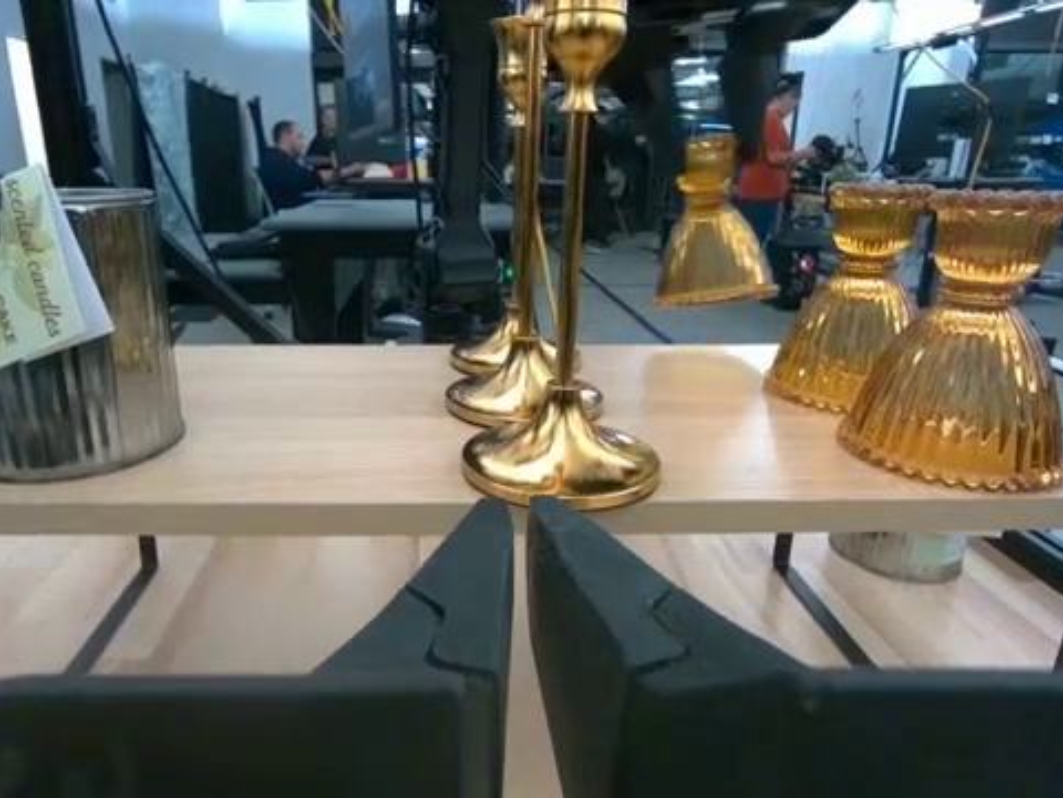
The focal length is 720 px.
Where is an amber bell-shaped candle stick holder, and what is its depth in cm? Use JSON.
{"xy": [953, 420], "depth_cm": 23.7}
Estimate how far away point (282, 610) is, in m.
0.417
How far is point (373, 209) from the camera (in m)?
1.297
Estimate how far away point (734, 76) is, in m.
0.403
